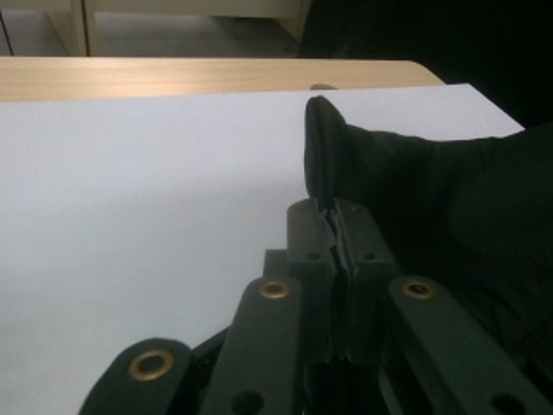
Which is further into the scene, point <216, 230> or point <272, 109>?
point <272, 109>
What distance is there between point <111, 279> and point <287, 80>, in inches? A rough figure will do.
13in
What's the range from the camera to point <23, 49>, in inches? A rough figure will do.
53in
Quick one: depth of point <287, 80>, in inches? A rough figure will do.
18in
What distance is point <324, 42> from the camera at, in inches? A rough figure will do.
57in
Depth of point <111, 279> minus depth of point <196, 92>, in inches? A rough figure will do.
-7in
